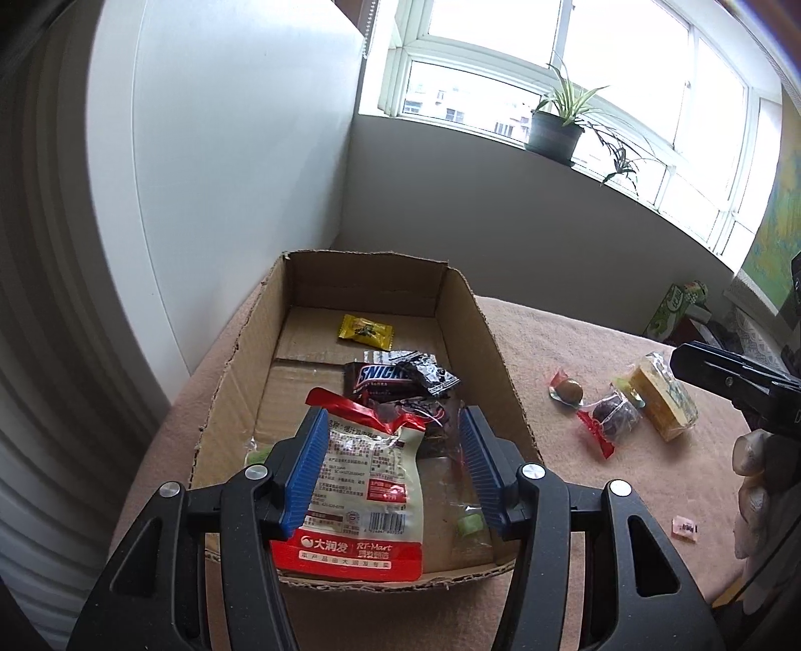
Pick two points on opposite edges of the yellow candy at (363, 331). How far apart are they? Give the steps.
Real span ≈ 4.9 cm
Edge pixels: (340, 325), (392, 339)
Span in pixels = √((392 − 340)² + (339 − 325)²) = 54 px
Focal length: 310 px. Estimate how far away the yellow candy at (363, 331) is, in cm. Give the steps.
Distance = focal length × real span ÷ span in pixels = 310 × 4.9 ÷ 54 = 28.1 cm
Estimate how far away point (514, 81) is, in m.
0.978
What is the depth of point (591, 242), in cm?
71.2
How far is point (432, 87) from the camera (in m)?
1.080
